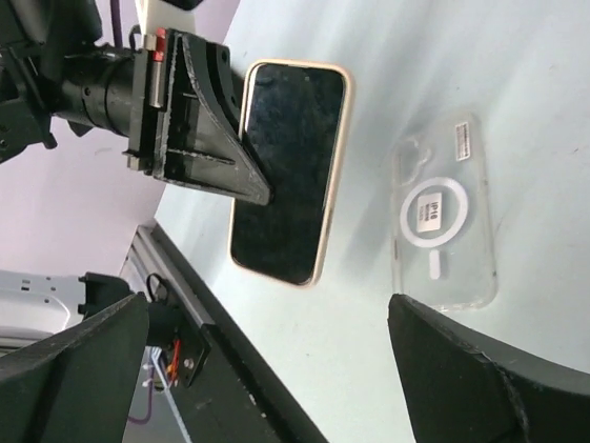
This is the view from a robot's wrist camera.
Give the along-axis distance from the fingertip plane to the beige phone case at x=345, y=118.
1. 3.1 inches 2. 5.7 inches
2
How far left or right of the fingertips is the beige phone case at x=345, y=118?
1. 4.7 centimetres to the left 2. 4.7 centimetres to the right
2
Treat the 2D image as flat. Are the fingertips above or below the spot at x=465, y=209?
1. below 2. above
1
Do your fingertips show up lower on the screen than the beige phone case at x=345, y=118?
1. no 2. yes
2
